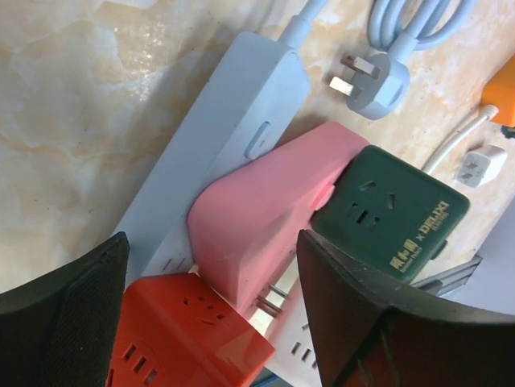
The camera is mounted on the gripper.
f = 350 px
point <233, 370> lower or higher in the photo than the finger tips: Lower
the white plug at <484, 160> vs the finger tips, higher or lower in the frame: Higher
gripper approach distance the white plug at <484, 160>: 197 mm
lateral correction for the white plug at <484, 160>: Right
